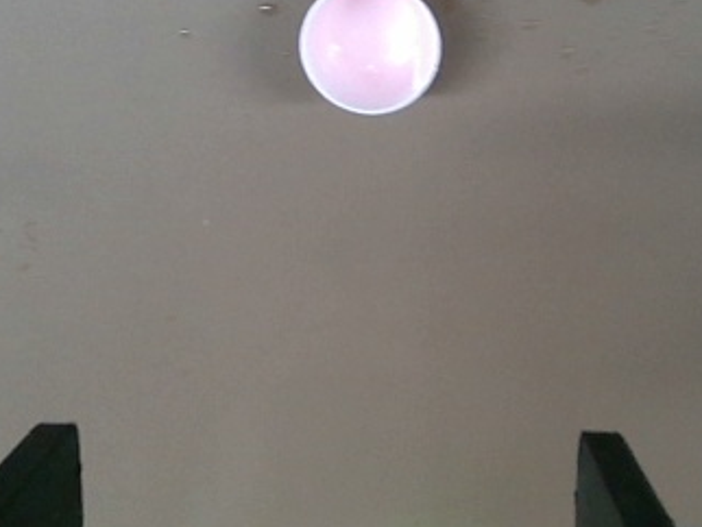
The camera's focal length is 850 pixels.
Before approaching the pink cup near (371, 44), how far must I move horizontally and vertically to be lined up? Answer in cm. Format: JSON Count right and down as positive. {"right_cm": 0.2, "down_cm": -10.1}
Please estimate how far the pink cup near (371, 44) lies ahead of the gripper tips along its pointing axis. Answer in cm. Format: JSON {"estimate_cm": 35.7}
